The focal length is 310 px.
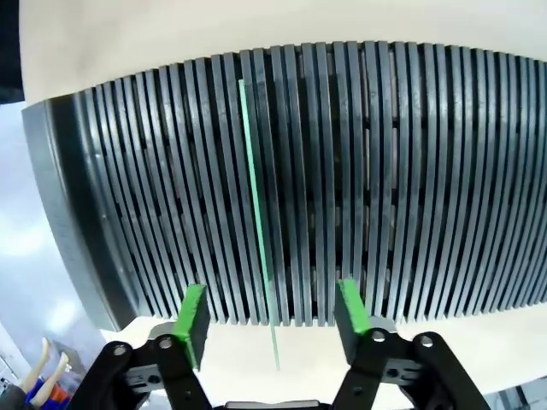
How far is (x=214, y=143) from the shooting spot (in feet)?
0.535

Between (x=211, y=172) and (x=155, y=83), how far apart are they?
0.199 ft

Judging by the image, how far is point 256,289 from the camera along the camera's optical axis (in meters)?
0.198

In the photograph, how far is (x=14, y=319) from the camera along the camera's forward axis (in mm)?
1304

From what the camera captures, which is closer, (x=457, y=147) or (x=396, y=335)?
(x=396, y=335)

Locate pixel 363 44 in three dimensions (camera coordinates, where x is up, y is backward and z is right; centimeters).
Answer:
(8.3, -13.6, 4.5)

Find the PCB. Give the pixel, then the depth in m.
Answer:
(257, 206), 0.163 m

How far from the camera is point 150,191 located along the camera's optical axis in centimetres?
17.9

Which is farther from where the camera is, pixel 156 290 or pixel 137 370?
pixel 156 290

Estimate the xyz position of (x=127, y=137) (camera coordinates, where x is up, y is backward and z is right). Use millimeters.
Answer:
(43, -168, -87)

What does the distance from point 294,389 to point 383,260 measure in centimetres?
16.3

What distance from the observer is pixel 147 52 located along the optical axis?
168 mm

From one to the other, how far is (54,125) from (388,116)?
19.0 centimetres

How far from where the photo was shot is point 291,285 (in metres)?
0.198

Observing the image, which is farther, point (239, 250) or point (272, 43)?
point (239, 250)

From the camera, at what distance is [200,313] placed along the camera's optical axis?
12.6 centimetres

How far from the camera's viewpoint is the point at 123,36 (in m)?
0.164

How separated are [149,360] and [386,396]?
258 mm

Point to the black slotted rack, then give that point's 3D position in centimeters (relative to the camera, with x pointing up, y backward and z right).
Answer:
[410,171], at (2.1, -15.5, 7.4)
